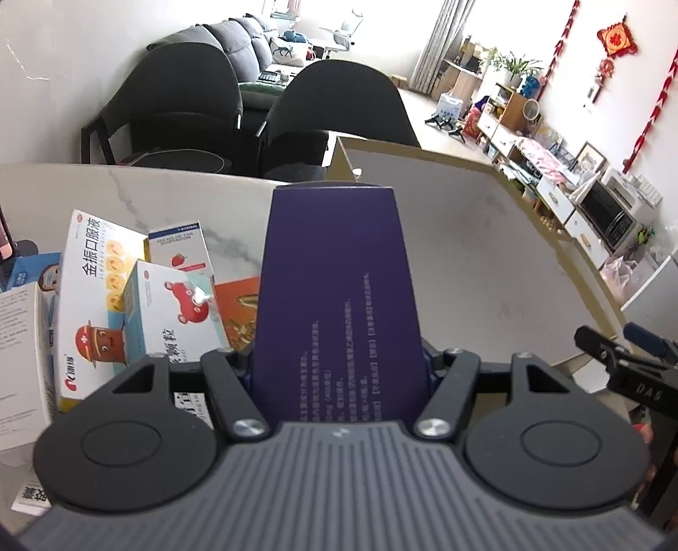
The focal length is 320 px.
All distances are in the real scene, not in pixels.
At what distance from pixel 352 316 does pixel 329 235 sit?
0.117 ft

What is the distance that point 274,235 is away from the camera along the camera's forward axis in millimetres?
125

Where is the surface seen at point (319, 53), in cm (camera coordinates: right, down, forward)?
(-22.9, -219.2, 277.3)

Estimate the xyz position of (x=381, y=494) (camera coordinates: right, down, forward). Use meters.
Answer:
(0.007, 0.038, 0.041)

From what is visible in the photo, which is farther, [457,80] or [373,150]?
[457,80]

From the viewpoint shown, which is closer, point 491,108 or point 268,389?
point 268,389

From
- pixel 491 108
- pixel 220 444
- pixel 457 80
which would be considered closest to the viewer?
pixel 220 444

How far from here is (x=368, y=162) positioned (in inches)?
13.58

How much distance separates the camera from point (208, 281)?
256 mm

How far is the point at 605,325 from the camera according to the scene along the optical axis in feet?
0.746

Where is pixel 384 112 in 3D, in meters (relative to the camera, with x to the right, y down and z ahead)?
(0.141, -0.485, 0.928)

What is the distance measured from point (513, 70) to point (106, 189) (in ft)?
11.582

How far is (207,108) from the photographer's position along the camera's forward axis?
87.7 cm

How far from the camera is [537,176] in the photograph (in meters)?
2.236

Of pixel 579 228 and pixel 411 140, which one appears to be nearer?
pixel 411 140

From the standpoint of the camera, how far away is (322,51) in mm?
2779

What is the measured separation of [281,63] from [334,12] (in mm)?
1981

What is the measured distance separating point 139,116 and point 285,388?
3.726 feet

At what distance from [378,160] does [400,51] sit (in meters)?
4.546

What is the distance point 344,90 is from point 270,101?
0.942ft

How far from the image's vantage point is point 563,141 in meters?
2.152

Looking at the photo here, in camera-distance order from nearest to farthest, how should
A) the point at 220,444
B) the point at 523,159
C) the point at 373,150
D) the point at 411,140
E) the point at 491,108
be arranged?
the point at 220,444, the point at 373,150, the point at 411,140, the point at 523,159, the point at 491,108

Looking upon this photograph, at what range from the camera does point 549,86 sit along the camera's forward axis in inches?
87.92
